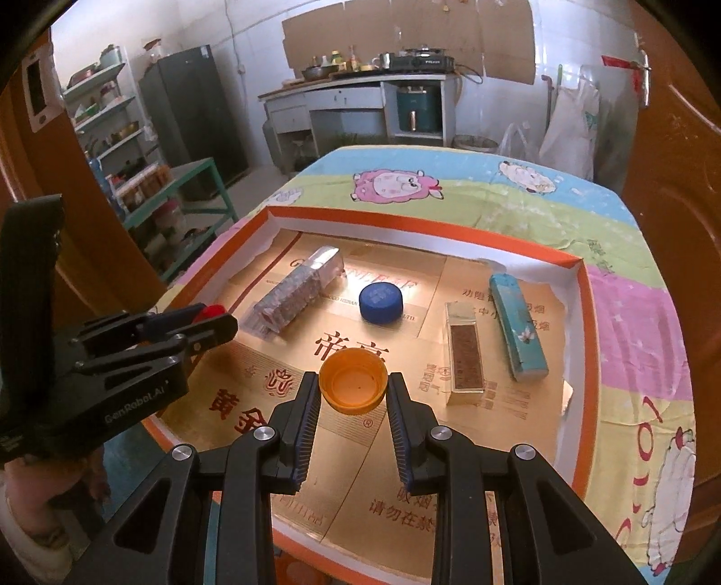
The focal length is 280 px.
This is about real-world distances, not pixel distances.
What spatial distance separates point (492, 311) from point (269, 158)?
2.76m

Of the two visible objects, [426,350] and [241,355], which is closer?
[426,350]

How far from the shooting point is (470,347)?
14.2 cm

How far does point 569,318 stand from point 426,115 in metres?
1.53

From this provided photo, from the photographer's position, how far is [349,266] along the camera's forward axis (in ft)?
0.76

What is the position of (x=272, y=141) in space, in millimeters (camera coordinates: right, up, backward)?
(-631, 1272, -1786)

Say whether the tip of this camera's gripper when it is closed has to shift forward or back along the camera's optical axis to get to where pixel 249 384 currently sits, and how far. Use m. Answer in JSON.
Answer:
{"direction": "forward", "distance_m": 0.043}

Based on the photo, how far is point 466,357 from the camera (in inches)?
5.50

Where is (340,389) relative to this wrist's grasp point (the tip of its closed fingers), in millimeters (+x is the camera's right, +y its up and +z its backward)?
(-8, -1, 5)

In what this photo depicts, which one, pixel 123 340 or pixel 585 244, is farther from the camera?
pixel 585 244

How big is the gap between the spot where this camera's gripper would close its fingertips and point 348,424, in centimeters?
3.3

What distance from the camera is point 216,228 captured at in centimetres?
146.2

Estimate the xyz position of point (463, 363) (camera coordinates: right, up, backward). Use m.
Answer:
(0.057, -0.029, -0.137)

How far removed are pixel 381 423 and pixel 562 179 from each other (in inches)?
17.20

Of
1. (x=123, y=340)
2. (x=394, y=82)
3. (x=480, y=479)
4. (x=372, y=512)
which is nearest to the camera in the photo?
(x=480, y=479)

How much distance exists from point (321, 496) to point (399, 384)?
7.8 centimetres

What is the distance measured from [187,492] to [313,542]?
0.09 meters

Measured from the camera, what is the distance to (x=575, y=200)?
26.7 centimetres

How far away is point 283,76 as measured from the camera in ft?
5.39

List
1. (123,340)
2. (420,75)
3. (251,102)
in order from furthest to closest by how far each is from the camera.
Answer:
(251,102), (420,75), (123,340)

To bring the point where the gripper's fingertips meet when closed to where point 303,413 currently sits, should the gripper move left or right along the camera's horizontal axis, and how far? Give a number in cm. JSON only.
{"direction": "left", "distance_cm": 1.9}

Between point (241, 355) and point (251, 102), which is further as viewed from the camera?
point (251, 102)

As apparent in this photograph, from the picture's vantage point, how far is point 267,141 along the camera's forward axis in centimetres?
185.7

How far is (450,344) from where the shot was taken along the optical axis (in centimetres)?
14.6

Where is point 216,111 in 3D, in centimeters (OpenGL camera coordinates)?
(-126.7, 179.9, -182.9)

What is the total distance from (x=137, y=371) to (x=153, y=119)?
103.66 inches

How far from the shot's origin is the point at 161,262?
4.655 feet
